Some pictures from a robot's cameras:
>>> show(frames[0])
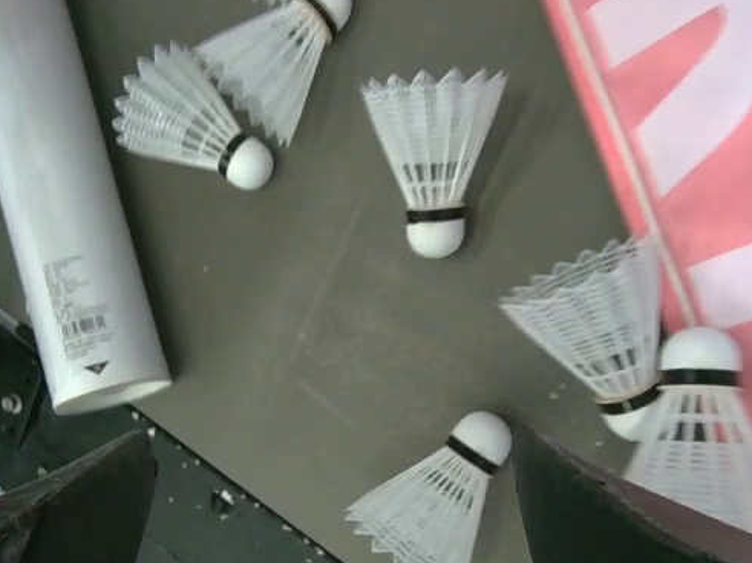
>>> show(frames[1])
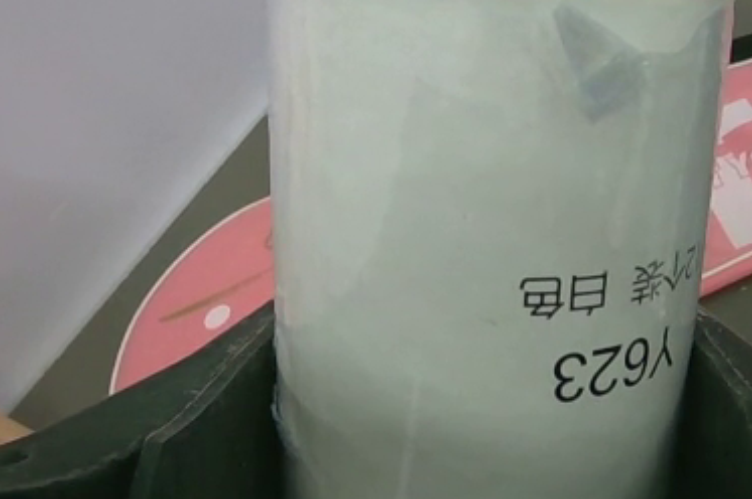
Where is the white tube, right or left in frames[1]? right
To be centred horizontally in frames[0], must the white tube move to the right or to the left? right
